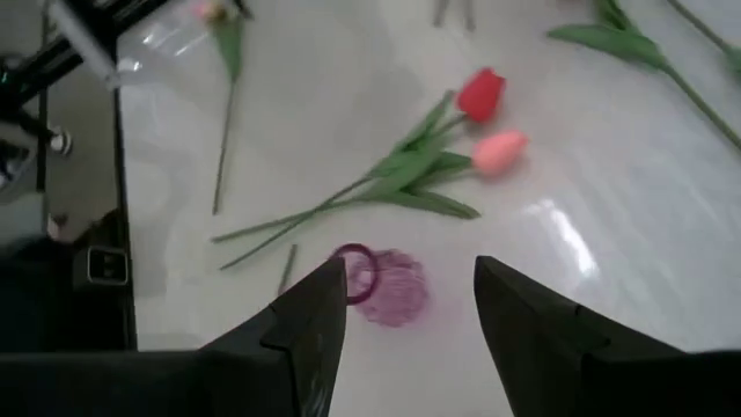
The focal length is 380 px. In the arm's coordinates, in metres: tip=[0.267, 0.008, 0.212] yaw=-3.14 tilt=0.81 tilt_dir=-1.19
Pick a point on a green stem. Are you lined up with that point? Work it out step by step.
Green stem: at (364, 180)
Going straight down, the gripper lands at: (490, 328)
Error right in the image ≈ -0.107 m
Error up in the image ≈ 0.144 m
Image right, in the arm's axes = (cos(yaw), sin(yaw)) = (cos(-3.14), sin(-3.14)) = (-1.000, -0.002)
Image up, in the arm's axes = (-sin(yaw), cos(yaw)) = (0.002, -1.000)
Move = error right × image right + error up × image up = -0.107 × (-1.000, -0.002) + 0.144 × (0.002, -1.000) = (0.107, -0.144) m
New position = tip + move = (0.267, 0.008) + (0.107, -0.144) = (0.374, -0.136) m
Length of the move = √(0.107² + (-0.144)²) = 0.179 m
Lined up (within 0.02 m)? 0.179 ≥ 0.02, so no
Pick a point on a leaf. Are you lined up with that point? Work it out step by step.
Leaf: at (631, 46)
Going straight down, the gripper lands at: (490, 328)
Error right in the image ≈ 0.138 m
Error up in the image ≈ 0.217 m
Image right, in the arm's axes = (cos(yaw), sin(yaw)) = (cos(-3.14), sin(-3.14)) = (-1.000, -0.002)
Image up, in the arm's axes = (-sin(yaw), cos(yaw)) = (0.002, -1.000)
Move = error right × image right + error up × image up = 0.138 × (-1.000, -0.002) + 0.217 × (0.002, -1.000) = (-0.138, -0.217) m
New position = tip + move = (0.267, 0.008) + (-0.138, -0.217) = (0.129, -0.209) m
Length of the move = √((-0.138)² + (-0.217)²) = 0.257 m
Lined up (within 0.02 m)? 0.257 ≥ 0.02, so no
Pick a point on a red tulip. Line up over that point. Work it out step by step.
Red tulip: at (479, 94)
Going straight down, the gripper lands at: (490, 328)
Error right in the image ≈ 0.015 m, after correcting for the viewing angle (in raw pixels, the point is left of the landing spot)
Error up in the image ≈ 0.190 m
Image right, in the arm's axes = (cos(yaw), sin(yaw)) = (cos(-3.14), sin(-3.14)) = (-1.000, -0.002)
Image up, in the arm's axes = (-sin(yaw), cos(yaw)) = (0.002, -1.000)
Move = error right × image right + error up × image up = 0.015 × (-1.000, -0.002) + 0.190 × (0.002, -1.000) = (-0.015, -0.190) m
New position = tip + move = (0.267, 0.008) + (-0.015, -0.190) = (0.252, -0.182) m
Length of the move = √((-0.015)² + (-0.190)²) = 0.191 m
Lined up before moving (within 0.02 m)? 0.191 ≥ 0.02, so no
